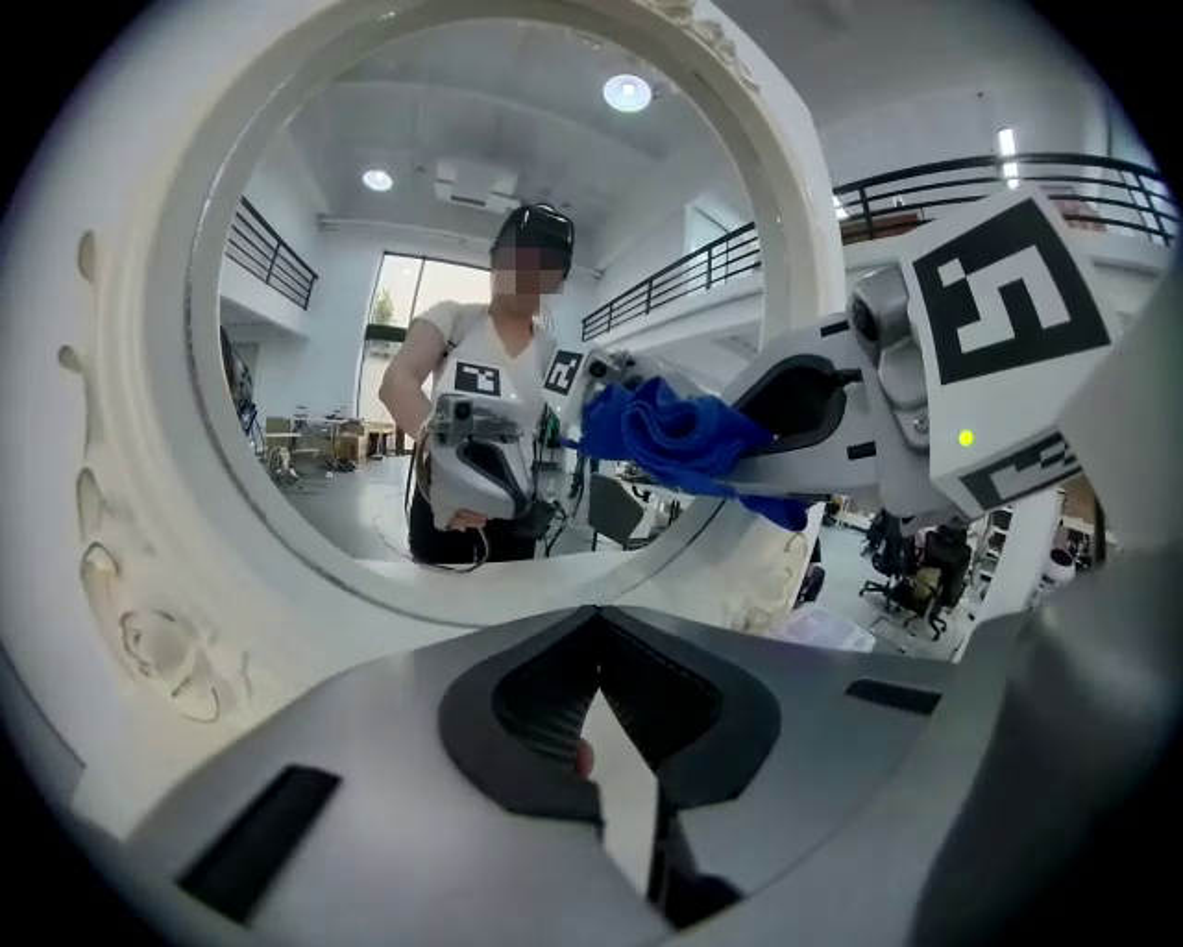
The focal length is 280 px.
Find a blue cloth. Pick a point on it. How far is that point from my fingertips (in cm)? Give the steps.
Where the fingertips would meet: at (613, 598), depth ≈ 11.0 cm
Blue cloth: at (688, 442), depth ≈ 12.2 cm
Ahead = object depth - fingertip depth = 12.2 - 11.0 = 1.2 cm
Right of the fingertips ≈ 3.4 cm
Down from the fingertips ≈ -6.6 cm
Total distance = √(ahead² + right² + down²) = √(1.2² + 3.4² + (-6.6)²) = 7.5 cm
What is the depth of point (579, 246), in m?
4.946
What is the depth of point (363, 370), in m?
4.639
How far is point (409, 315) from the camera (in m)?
4.829
